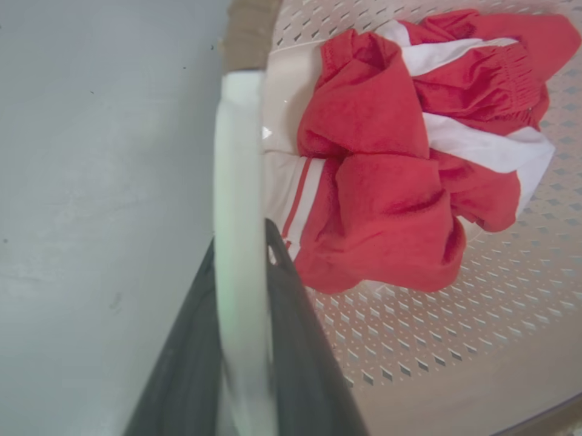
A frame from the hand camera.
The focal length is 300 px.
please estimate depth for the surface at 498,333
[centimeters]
Around 22 cm.
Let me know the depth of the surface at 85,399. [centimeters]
I'd estimate 23 cm.
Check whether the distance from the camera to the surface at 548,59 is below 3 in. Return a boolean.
false
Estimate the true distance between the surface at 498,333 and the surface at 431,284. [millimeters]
Close to 59 mm.
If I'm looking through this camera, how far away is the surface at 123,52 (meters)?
About 0.19 m.
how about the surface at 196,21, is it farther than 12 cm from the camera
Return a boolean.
true
